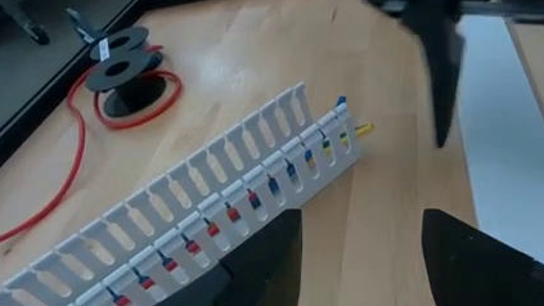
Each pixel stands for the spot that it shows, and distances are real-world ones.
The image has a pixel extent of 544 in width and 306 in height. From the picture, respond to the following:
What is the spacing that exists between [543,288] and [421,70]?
29.8cm

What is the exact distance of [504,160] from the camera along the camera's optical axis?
0.789ft

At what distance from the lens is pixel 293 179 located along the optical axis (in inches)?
10.27

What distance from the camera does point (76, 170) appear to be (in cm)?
37.5

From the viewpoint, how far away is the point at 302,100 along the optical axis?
29.1 centimetres

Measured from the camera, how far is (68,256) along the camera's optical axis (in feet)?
0.967

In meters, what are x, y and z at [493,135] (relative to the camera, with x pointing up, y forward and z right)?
(0.012, 0.258, 0.146)

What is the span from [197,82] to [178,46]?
0.100m

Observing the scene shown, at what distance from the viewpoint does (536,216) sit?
0.207m

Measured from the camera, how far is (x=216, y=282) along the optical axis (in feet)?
0.225

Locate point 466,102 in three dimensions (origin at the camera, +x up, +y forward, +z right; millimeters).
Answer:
(37, 288, 142)

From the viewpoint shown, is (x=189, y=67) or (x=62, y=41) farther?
(x=62, y=41)

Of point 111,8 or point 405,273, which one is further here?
point 111,8

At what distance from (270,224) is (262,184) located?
143mm

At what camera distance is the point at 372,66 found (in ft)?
1.175

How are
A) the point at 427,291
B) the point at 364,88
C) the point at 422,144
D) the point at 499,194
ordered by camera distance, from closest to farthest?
the point at 427,291
the point at 499,194
the point at 422,144
the point at 364,88

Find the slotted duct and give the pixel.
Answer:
(192, 211)

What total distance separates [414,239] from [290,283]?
157mm

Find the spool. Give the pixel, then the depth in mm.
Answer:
(122,49), 459 mm
